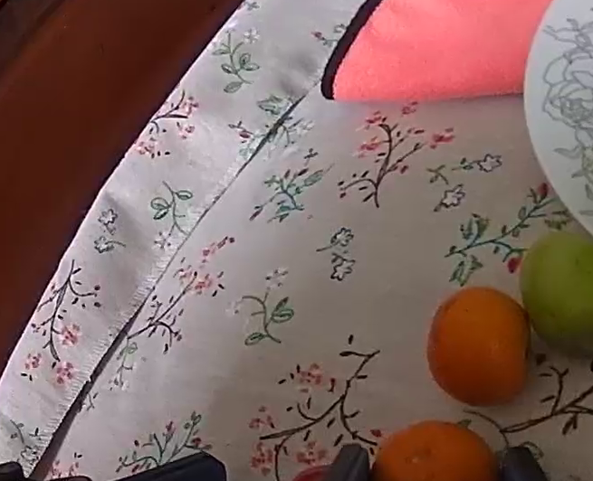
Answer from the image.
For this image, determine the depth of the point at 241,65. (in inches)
The point at 241,65 sits about 14.6 in away.

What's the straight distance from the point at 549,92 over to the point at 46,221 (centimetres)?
I'd say 26.1 cm.

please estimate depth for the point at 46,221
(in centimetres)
Approximately 34.8 cm.

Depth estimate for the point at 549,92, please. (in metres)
Depth: 0.208 m.

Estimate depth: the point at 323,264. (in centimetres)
25.6 cm or so.

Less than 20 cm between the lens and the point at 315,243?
no

